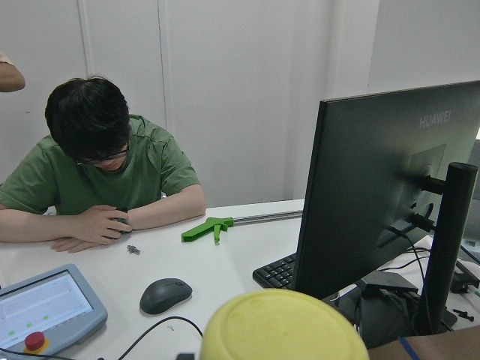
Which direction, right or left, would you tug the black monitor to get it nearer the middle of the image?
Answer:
left
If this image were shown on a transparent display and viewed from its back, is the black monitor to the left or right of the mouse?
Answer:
left
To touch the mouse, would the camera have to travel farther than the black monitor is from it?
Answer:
yes
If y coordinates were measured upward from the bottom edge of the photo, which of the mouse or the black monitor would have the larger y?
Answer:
the black monitor
